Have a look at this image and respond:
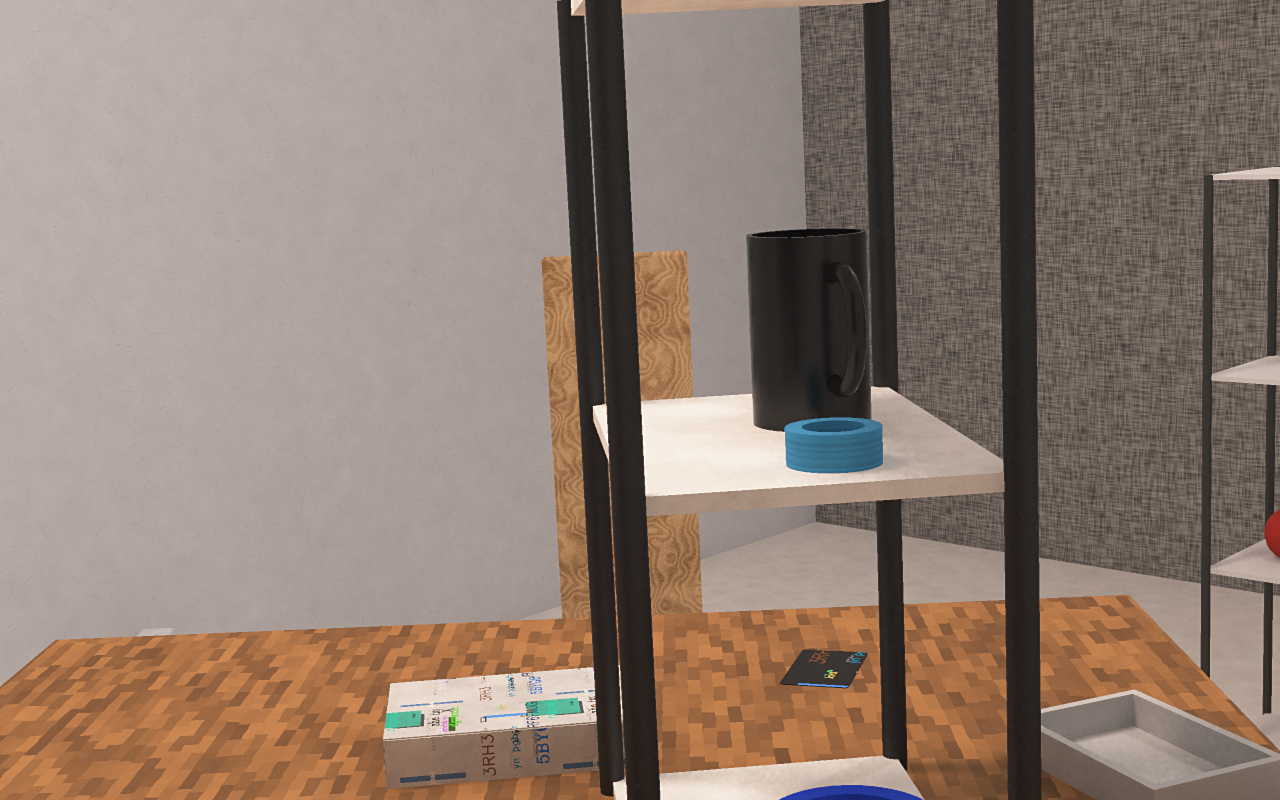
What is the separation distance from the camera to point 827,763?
1.107 metres

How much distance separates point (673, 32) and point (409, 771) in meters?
3.927

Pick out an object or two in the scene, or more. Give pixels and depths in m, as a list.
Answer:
- mug (808, 325): 0.920 m

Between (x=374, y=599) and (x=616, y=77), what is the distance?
3.565m

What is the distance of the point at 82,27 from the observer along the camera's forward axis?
3518 millimetres

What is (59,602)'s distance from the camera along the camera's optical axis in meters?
3.582

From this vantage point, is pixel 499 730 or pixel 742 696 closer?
pixel 499 730

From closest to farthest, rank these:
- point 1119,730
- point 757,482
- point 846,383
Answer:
point 757,482 → point 846,383 → point 1119,730

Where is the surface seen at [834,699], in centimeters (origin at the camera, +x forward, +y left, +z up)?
(125.5, -14.6, -22.4)

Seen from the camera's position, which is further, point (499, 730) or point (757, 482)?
point (499, 730)

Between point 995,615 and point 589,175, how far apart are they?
0.622 m

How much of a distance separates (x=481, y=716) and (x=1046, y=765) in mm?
380

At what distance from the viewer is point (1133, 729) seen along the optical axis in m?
1.158

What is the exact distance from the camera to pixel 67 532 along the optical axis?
358.2 centimetres

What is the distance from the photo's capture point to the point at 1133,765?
1.095 m

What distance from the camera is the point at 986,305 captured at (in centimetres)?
491.7

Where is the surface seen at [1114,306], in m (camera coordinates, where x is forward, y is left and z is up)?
(4.634, -1.312, 0.258)

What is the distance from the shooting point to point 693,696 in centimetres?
127.7
